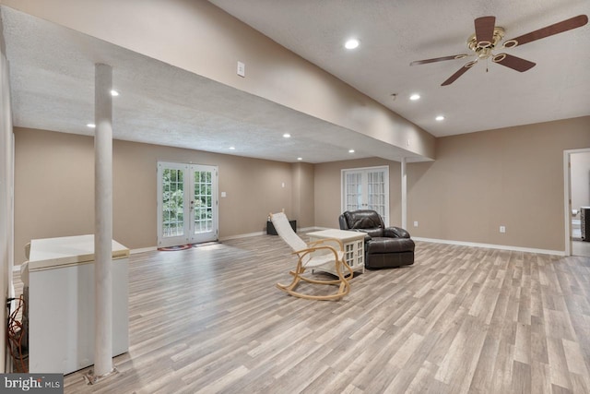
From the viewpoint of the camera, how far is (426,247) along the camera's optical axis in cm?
593

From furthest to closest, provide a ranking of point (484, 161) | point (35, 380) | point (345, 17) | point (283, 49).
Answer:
point (484, 161) → point (283, 49) → point (345, 17) → point (35, 380)

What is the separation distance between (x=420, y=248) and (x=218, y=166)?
553 cm

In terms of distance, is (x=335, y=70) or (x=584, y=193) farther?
(x=584, y=193)

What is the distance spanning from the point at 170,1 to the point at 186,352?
2.63m

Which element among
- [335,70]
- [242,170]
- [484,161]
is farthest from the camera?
[242,170]

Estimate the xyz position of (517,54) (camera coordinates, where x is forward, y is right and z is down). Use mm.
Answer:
(2746, 2389, -1523)

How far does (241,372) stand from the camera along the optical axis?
1.79 m

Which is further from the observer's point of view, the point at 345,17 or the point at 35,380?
the point at 345,17

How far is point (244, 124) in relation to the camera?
426 cm

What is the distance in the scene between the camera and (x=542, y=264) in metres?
4.49

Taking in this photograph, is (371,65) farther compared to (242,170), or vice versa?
(242,170)

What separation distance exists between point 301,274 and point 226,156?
4576 millimetres

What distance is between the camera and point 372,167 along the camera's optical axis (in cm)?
791

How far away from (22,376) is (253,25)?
295 centimetres

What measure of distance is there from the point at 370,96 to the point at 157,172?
490 cm

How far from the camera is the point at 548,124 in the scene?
5.20 metres

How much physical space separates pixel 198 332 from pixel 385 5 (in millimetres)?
3181

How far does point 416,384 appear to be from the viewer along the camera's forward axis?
167cm

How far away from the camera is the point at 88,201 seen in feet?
16.4

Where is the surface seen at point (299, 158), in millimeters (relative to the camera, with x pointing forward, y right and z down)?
(8172, 132, -1236)

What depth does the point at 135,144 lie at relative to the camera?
562cm

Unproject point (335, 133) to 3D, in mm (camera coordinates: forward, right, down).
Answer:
(3793, 594, -943)
